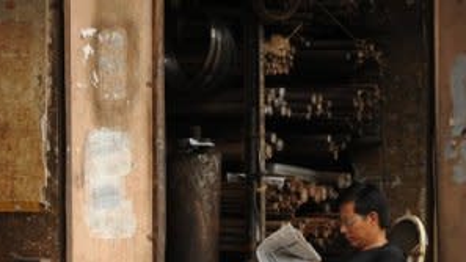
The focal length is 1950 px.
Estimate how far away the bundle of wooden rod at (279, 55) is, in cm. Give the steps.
Edges: (278, 33), (278, 75)
Actual size ≈ 31.3 cm
Size in the image = 75 - 33 = 42 px
Depth = focal length * actual size / size in the image = 1950 * 31.3 / 42 = 1453.2 cm
